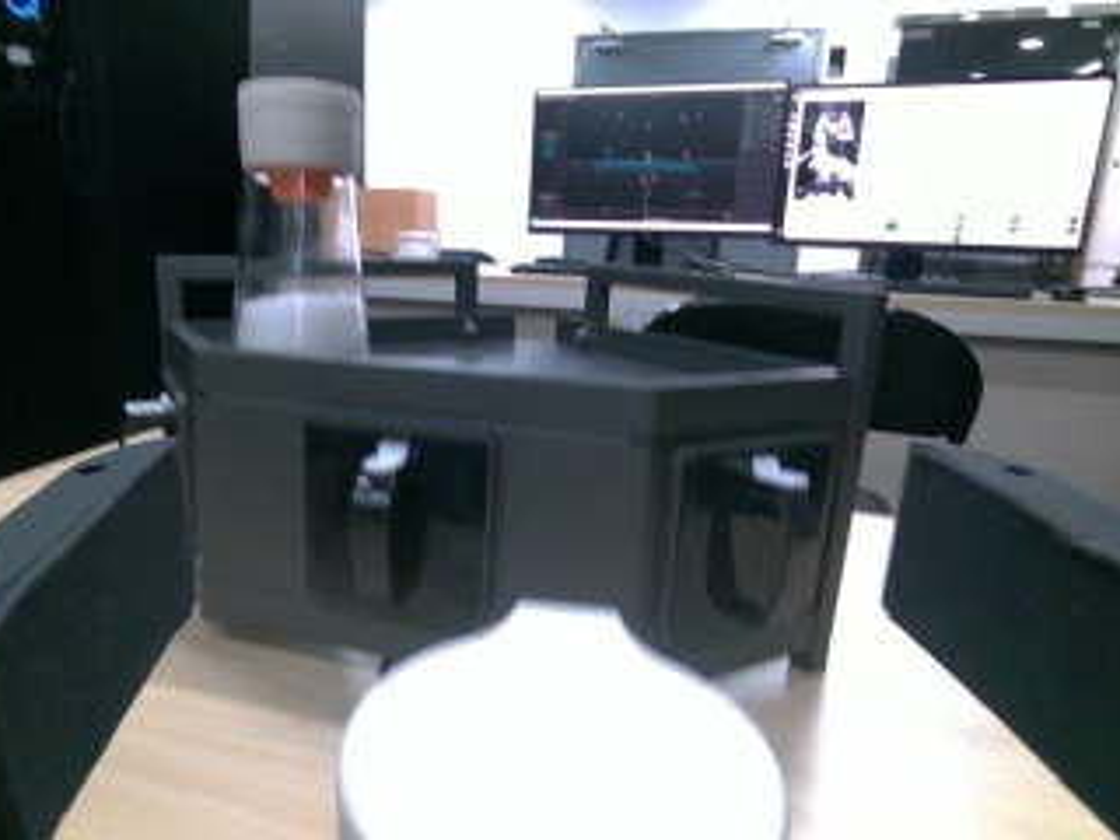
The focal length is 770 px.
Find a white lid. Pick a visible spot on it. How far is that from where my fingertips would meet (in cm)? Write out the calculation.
Where the fingertips would meet: pixel (526, 464), depth ≈ 11.2 cm
White lid: pixel (295, 113), depth ≈ 26.5 cm
Ahead = object depth - fingertip depth = 26.5 - 11.2 = 15.3 cm
Right of the fingertips ≈ -6.8 cm
Down from the fingertips ≈ -11.3 cm
Total distance = sqrt(ahead^2 + right^2 + down^2) = sqrt(15.3^2 + (-6.8)^2 + (-11.3)^2) = 20.2 cm
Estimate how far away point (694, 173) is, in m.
1.855
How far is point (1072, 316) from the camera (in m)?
1.354
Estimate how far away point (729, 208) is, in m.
1.839
